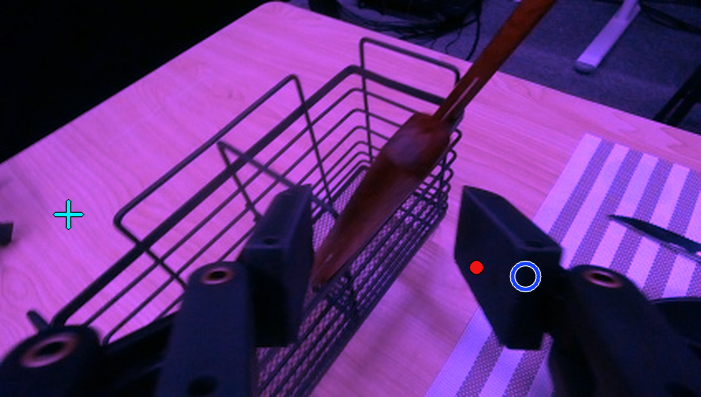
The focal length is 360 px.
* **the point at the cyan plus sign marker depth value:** 351mm
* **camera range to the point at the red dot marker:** 91mm
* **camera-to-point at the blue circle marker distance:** 73mm
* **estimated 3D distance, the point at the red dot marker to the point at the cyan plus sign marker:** 404mm
